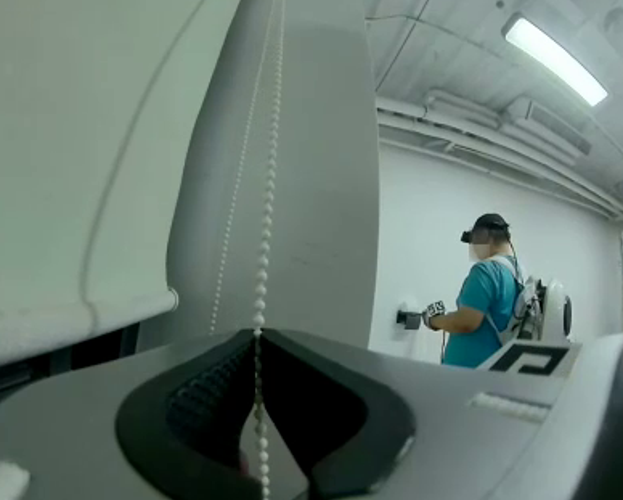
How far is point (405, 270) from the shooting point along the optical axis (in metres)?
2.092

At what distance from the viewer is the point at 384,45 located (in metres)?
1.439

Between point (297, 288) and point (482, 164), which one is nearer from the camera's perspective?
point (297, 288)

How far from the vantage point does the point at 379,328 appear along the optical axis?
6.578 ft

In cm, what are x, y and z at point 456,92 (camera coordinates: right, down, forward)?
(134.6, -131.0, 178.6)

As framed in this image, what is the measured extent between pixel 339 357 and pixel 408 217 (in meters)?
2.258

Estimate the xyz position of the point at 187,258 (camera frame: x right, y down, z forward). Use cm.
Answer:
(-12.1, 1.0, 21.7)

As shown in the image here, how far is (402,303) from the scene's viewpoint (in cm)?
205.7

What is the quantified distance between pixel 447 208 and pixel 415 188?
378 millimetres

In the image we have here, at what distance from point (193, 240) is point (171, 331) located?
0.093 meters

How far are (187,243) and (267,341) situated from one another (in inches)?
6.50

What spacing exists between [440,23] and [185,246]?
6.794ft

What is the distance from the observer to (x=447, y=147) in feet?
7.061

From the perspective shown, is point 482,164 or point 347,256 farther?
point 482,164

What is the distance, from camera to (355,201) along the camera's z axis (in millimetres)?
258

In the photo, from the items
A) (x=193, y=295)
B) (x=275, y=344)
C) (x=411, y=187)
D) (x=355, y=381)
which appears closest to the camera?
(x=355, y=381)

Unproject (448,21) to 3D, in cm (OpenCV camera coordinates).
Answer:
(102.6, -146.1, 116.3)

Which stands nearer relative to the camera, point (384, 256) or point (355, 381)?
point (355, 381)

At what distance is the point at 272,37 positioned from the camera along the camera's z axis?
0.887ft

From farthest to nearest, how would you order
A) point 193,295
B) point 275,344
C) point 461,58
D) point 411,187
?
point 411,187 > point 461,58 > point 193,295 > point 275,344

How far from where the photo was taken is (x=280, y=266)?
0.773 ft

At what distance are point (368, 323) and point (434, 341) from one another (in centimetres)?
223.0

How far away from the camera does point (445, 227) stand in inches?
86.89
